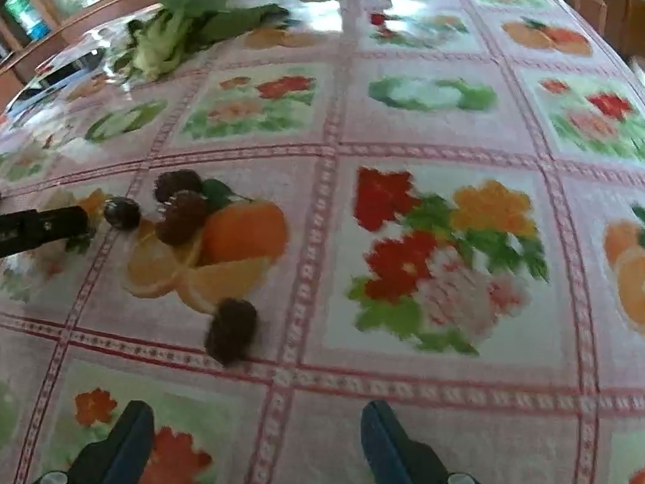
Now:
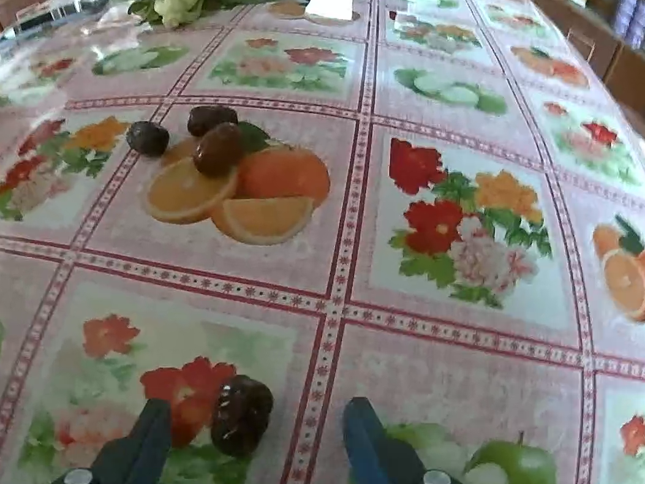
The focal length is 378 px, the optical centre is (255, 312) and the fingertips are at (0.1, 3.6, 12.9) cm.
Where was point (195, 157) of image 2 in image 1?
[158, 229]
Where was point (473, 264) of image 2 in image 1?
[443, 305]
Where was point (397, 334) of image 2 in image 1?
[349, 398]
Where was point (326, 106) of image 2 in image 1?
[290, 145]
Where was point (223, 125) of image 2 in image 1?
[179, 193]
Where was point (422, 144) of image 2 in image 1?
[391, 169]
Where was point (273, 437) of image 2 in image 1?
out of view
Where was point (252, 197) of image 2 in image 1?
[211, 263]
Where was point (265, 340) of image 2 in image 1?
[218, 410]
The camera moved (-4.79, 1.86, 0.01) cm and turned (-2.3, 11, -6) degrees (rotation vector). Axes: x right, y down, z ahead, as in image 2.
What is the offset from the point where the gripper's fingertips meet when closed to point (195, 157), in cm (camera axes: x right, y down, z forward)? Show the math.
In image 1: (158, 229)
Lens distortion: small
With the camera's turn undone = (158, 229) rotated by (2.3, -11, 6) degrees = (85, 192)
Shift in x = 85 − 195 = -110 px
Pixels from centre = 85 − 255 = -170 px
Depth = (focal length × move right − pixels from centre × move ahead) / shift = (378 × (-4.79) − (-170) × 0.01) / (-110) = (-1810.62 − (-1.7)) / (-110) = -1808.92 / (-110) = 16.4 cm
Right of the camera ≈ -2.8 cm
Down from the camera ≈ -7.3 cm
From the fingertips = (right, down, depth) − fingertips = (-2.8, -7.3, 16.4) − (0.1, 3.6, 12.9) = (-2.9, -10.9, 3.5) cm
Would the fingertips close on that exact spot? no
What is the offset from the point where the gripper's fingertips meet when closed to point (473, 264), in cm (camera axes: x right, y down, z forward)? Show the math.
In image 1: (443, 305)
Lens distortion: too large to triangulate
Depth by eye ≈ 14.2 cm
Right of the camera ≈ 9.3 cm
Down from the camera ≈ -2.0 cm
From the fingertips = (right, down, depth) − fingertips = (9.3, -2.0, 14.2) − (0.1, 3.6, 12.9) = (9.2, -5.6, 1.3) cm
Would the fingertips close on that exact spot? no
